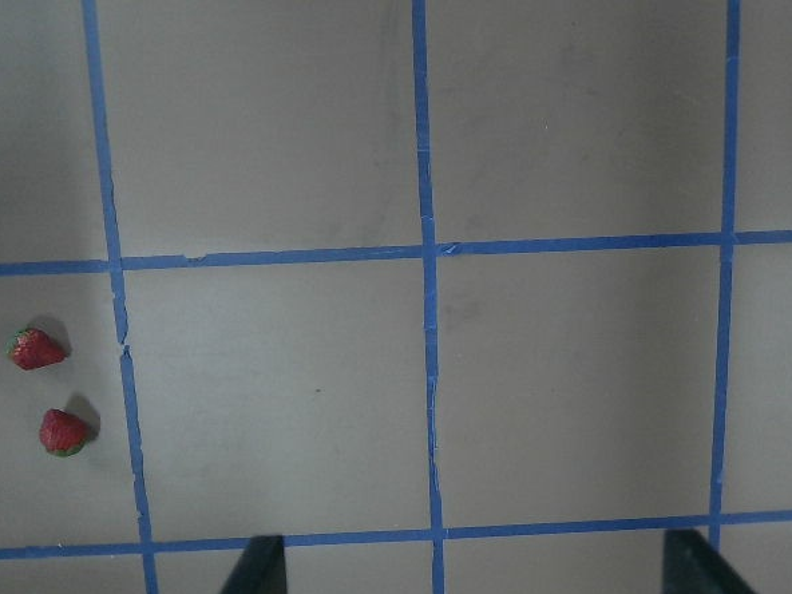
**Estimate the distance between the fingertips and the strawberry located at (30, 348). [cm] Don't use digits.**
Forty-four centimetres

